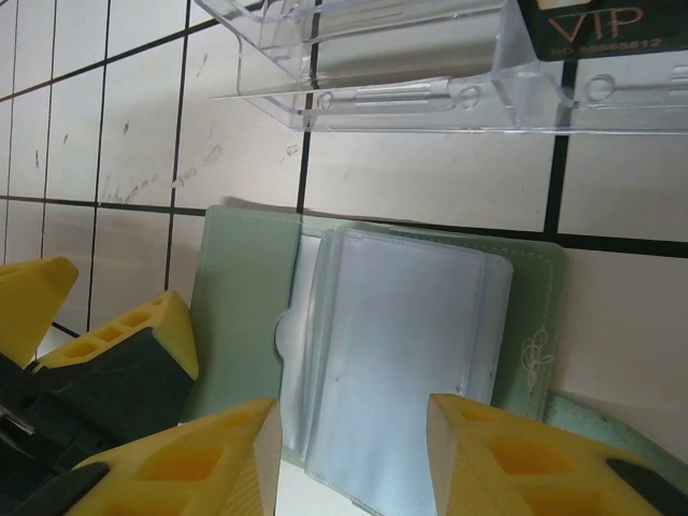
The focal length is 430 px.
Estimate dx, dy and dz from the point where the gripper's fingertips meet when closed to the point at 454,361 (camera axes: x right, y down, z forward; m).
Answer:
(0.033, -0.003, 0.041)

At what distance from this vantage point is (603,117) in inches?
4.50

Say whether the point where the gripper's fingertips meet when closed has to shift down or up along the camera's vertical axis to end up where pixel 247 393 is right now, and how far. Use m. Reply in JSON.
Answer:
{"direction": "down", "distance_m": 0.024}

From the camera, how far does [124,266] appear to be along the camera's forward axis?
275mm

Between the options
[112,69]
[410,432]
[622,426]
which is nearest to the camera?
[622,426]

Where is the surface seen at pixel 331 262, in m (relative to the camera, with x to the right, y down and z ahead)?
(-0.005, 0.000, 0.167)

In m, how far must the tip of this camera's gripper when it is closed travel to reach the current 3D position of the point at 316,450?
0.082

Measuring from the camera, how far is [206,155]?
0.731ft

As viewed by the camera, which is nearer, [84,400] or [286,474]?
[84,400]

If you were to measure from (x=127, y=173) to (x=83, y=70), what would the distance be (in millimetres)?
112

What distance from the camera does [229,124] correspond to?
0.695ft

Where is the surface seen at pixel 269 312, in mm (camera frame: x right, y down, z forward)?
(-32, 22, 185)

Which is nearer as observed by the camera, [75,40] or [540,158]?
[540,158]

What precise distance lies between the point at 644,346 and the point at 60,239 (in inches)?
15.19

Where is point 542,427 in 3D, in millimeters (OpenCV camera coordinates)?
(34, 28, 73)

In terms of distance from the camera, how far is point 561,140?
0.397 feet

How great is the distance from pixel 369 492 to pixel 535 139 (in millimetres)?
131

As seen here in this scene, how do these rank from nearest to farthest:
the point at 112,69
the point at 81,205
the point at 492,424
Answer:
the point at 492,424, the point at 112,69, the point at 81,205

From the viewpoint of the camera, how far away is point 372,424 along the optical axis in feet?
0.494

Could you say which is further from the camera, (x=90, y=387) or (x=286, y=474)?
(x=286, y=474)

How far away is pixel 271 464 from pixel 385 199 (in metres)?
0.101

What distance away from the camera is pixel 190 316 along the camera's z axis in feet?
0.697

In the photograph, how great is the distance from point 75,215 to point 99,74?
105 mm

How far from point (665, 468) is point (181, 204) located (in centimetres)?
23.2

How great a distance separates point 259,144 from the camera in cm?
19.8

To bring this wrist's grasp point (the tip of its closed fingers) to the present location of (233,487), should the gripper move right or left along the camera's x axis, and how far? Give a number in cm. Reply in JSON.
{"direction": "left", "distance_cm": 1.8}

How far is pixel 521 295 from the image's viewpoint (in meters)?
0.125
